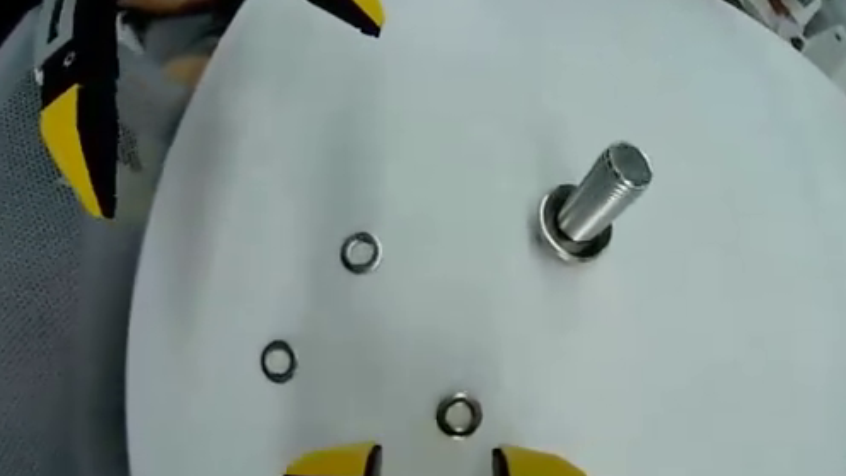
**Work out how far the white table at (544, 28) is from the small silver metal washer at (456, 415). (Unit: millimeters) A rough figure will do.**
Approximately 256 mm.

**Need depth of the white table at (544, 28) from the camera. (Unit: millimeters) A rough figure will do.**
Approximately 197 mm.

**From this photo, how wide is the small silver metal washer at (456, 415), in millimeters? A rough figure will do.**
Approximately 19 mm.

